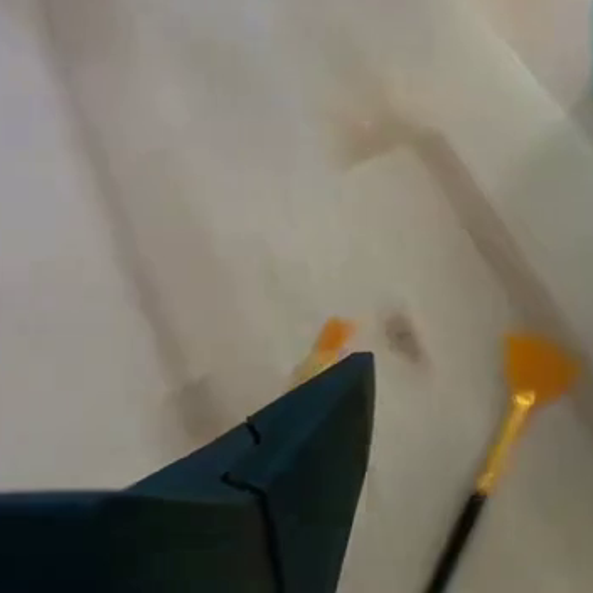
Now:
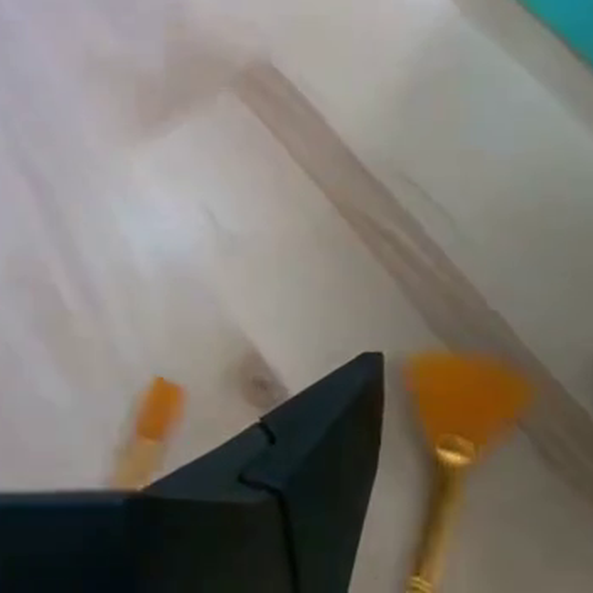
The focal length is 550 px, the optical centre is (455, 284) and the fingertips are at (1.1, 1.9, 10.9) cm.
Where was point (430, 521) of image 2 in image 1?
[498, 439]
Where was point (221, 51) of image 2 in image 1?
[407, 121]
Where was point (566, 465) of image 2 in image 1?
out of view
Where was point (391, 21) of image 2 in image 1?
[524, 118]
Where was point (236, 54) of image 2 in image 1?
[418, 125]
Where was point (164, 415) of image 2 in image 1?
[338, 337]
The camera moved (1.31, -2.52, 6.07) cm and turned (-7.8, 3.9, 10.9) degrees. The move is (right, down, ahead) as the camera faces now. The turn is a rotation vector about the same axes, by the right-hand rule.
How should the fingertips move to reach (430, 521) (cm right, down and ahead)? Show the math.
Same point in image 1: (498, 439)
Lens distortion: small
Corrected for the turn = (498, 439) rotated by (7.8, -3.9, -10.9) degrees = (481, 354)
Parallax in y = 354 - 521 = -167 px
Pixels from centre = 354 - 284 = 70 px
Depth = (focal length × move down - pixels from centre × move ahead) / parallax = (550 × (-2.52) - 70 × 6.07) / (-167) = (-1386 - 424.9) / (-167) = -1810.9 / (-167) = 10.8 cm
Right of the camera = (x - centre x) × depth / focal length = (430 - 455) × 10.8 / 550 = -0.5 cm
Down from the camera = (y - centre y) × depth / focal length = (521 - 284) × 10.8 / 550 = 4.7 cm
Offset = (right, down, depth) - fingertips = (-0.5, 4.7, 10.8) - (1.1, 1.9, 10.9) = (-1.6, 2.8, -0.1) cm
Would the fingertips close on that exact spot? no
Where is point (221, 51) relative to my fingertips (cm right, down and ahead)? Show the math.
Same point in image 1: (407, 121)
Lens distortion: small
Corrected for the turn = (407, 121) rotated by (7.8, -3.9, -10.9) degrees = (326, 51)
Parallax in x = 326 - 221 = 105 px
Pixels from centre = 326 - 455 = -129 px
Depth = (focal length × move right - pixels from centre × move ahead) / parallax = (550 × 1.31 - (-129) × 6.07) / 105 = (720.5 - (-783.03)) / 105 = 1503.53 / 105 = 14.3 cm
Right of the camera = (x - centre x) × depth / focal length = (221 - 455) × 14.3 / 550 = -6.1 cm
Down from the camera = (y - centre y) × depth / focal length = (51 - 284) × 14.3 / 550 = -6.1 cm
Offset = (right, down, depth) - fingertips = (-6.1, -6.1, 14.3) - (1.1, 1.9, 10.9) = (-7.2, -8.0, 3.4) cm
Would the fingertips close on that exact spot? no
